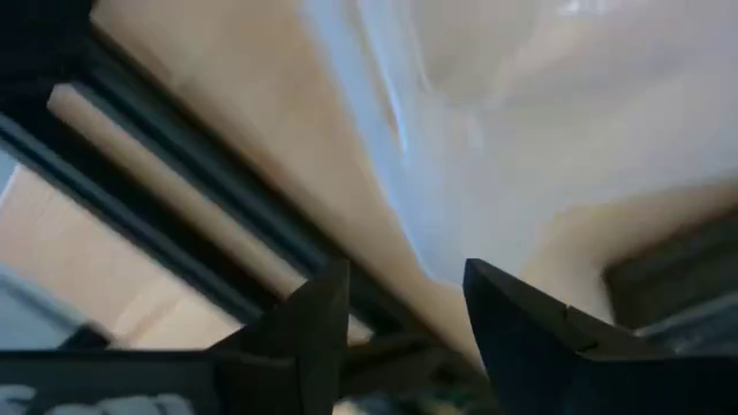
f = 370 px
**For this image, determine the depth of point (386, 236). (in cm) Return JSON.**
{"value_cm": 16.0}

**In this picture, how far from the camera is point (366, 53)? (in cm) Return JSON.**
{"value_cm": 12.5}

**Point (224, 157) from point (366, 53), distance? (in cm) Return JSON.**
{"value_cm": 6.8}

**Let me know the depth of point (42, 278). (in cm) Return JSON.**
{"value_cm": 19.4}

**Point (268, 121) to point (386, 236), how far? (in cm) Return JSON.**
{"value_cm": 6.6}

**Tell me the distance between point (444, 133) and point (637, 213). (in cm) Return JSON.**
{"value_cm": 8.2}

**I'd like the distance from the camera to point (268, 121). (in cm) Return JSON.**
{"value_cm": 14.0}

